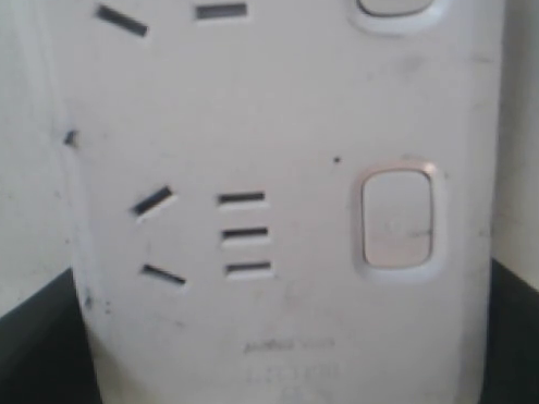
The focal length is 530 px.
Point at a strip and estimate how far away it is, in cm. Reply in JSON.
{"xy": [283, 113], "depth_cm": 7.1}
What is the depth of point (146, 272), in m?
0.078
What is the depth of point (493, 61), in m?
0.070
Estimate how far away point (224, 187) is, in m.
0.074
